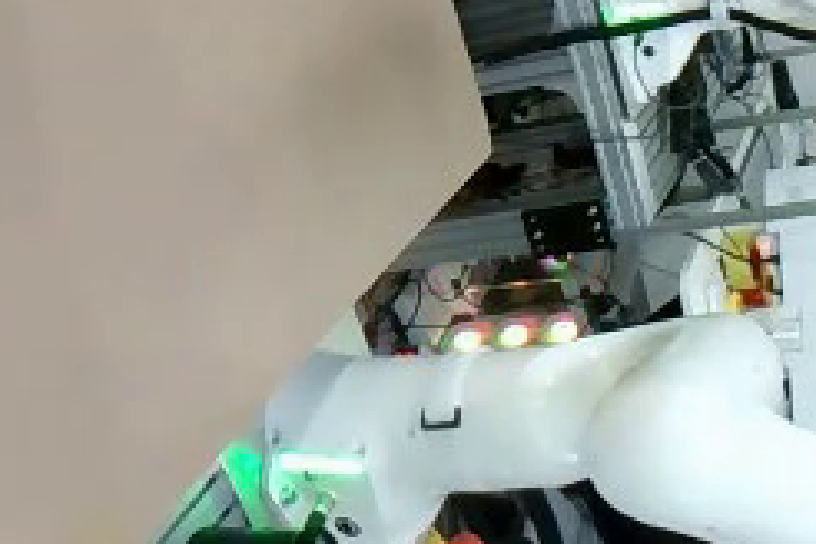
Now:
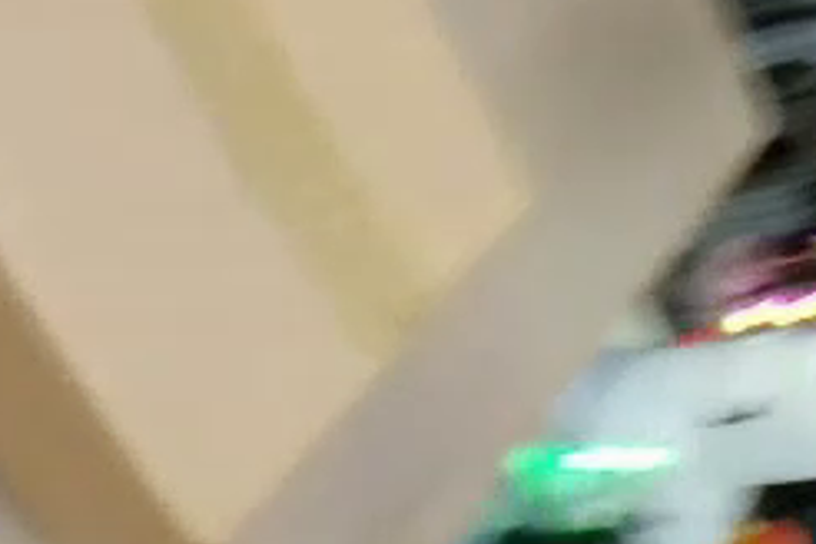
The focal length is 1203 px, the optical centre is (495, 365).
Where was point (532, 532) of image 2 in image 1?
[222, 532]
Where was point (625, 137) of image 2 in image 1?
[353, 147]
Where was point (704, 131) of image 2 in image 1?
[431, 146]
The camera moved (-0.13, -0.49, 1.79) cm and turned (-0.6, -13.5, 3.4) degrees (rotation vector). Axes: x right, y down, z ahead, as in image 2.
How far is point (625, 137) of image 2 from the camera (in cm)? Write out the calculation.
In image 1: (353, 147)
Lens distortion: small
Without the rotation = (353, 147) rotated by (0.6, 13.5, -3.4) degrees = (624, 135)
Parallax in y = 135 - 137 = -2 px, too small to triangulate
Depth by eye ≈ 81.7 cm
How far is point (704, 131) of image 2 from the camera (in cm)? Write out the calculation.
In image 1: (431, 146)
Lens distortion: small
Without the rotation = (431, 146) rotated by (0.6, 13.5, -3.4) degrees = (703, 125)
Parallax in y = 125 - 131 = -6 px, too small to triangulate
Depth by eye ≈ 90.3 cm
